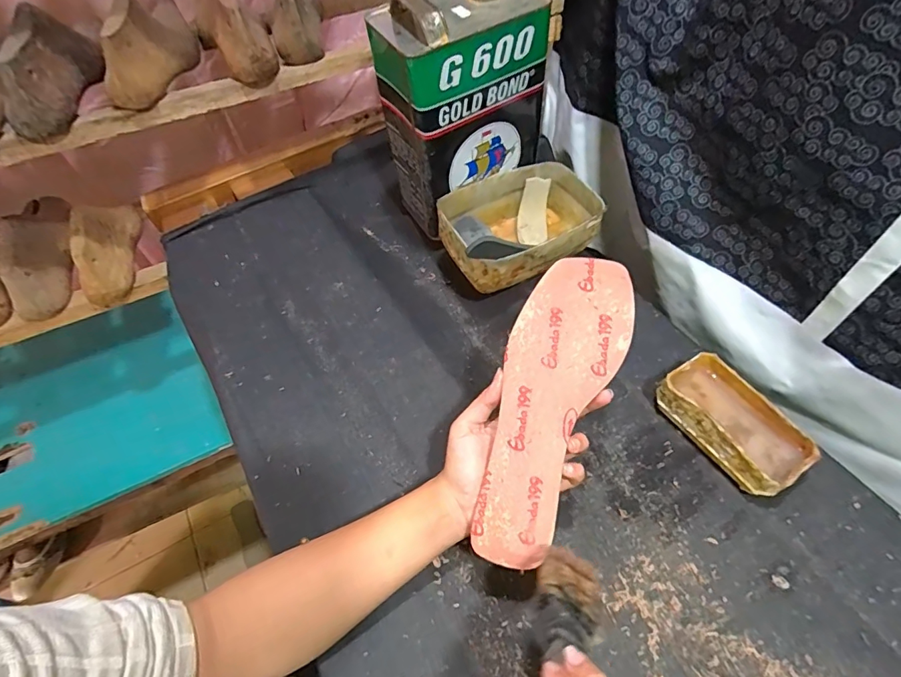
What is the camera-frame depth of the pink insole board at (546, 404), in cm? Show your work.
Opposite edges: (604, 258), (485, 560)
Physical size across the view ≈ 24.5 cm
Size in the image = √((604 - 485)² + (560 - 258)²) = 325 px
Focal length ≈ 470 px
Depth = focal length × physical size / size in the image = 470 × 24.5 / 325 = 35.4 cm
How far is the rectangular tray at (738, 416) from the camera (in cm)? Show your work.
Opposite edges: (676, 367), (796, 482)
Physical size across the view ≈ 15.4 cm
Size in the image = √((796 - 676)² + (482 - 367)²) = 166 px
Depth = focal length × physical size / size in the image = 470 × 15.4 / 166 = 43.6 cm
